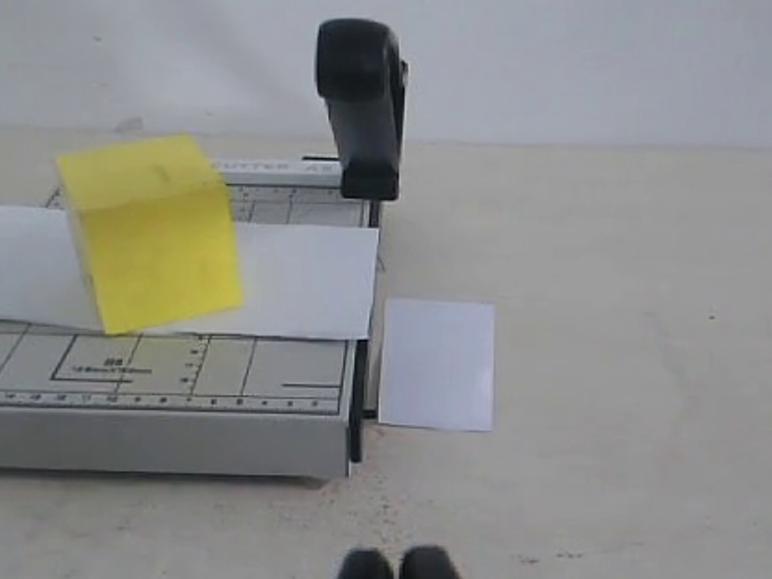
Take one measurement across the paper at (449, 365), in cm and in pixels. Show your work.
True size ≈ 5.4 cm
Edge pixels: (383, 362), (492, 368)
Size in the image = √((492 - 383)² + (368 - 362)²) = 109 px
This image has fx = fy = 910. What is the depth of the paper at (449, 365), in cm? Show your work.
Depth = focal length · true size / size in the image = 910 · 5.4 / 109 = 45.1 cm
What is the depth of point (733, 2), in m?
0.59
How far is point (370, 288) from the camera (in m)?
0.43
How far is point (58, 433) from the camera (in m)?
0.37
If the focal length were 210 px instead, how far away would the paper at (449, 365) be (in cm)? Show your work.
Depth = focal length · true size / size in the image = 210 · 5.4 / 109 = 10.4 cm
